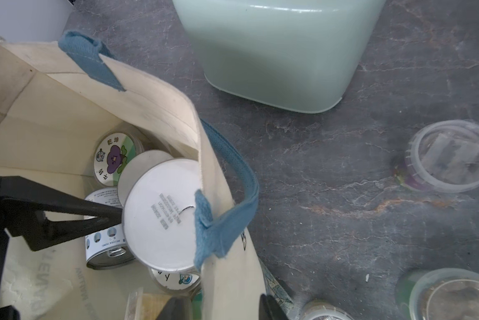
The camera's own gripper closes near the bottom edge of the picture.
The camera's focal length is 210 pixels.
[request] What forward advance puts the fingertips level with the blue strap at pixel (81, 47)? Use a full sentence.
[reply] The remaining forward travel before the fingers are even with the blue strap at pixel (81, 47) is 11.6 centimetres.
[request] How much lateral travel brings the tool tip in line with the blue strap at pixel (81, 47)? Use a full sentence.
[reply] The arm's lateral step to align the jaws with the blue strap at pixel (81, 47) is 10.3 centimetres left.
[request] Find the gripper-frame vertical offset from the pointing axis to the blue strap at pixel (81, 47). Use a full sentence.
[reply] For the arm to point straight at the blue strap at pixel (81, 47), its up/down shift in the gripper's own frame is 10.5 centimetres up.
